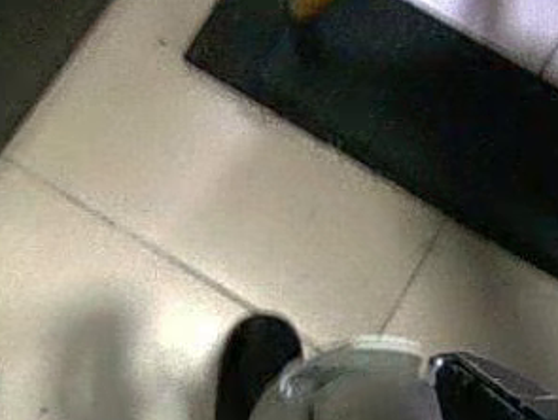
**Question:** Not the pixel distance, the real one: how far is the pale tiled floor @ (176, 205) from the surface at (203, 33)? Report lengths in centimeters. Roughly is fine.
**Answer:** Around 15 centimeters

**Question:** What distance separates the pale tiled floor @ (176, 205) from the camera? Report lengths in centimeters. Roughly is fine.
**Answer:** Around 64 centimeters

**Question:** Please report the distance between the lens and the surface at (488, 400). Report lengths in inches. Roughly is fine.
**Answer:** Around 4 inches

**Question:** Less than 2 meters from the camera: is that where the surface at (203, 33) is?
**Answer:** Yes

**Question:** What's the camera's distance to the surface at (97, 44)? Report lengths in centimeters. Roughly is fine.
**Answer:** Around 65 centimeters

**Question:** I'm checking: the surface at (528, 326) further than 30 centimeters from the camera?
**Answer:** Yes

